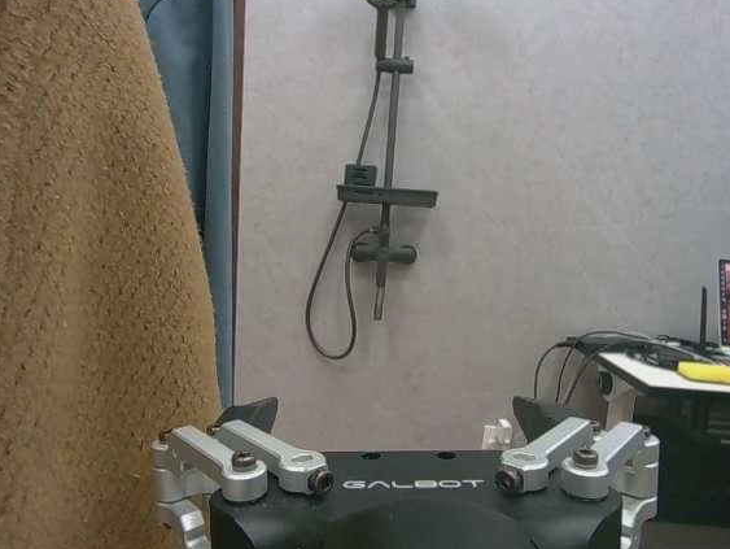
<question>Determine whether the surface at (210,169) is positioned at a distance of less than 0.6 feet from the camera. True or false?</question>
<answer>false</answer>
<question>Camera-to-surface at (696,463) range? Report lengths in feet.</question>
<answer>4.3</answer>
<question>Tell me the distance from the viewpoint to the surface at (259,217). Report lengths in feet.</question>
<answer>5.1</answer>
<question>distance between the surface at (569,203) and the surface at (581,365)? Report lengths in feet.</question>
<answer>1.6</answer>
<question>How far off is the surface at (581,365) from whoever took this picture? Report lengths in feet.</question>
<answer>4.9</answer>
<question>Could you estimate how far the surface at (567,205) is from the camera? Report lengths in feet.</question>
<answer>4.9</answer>
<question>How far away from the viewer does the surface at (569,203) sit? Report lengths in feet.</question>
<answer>4.9</answer>
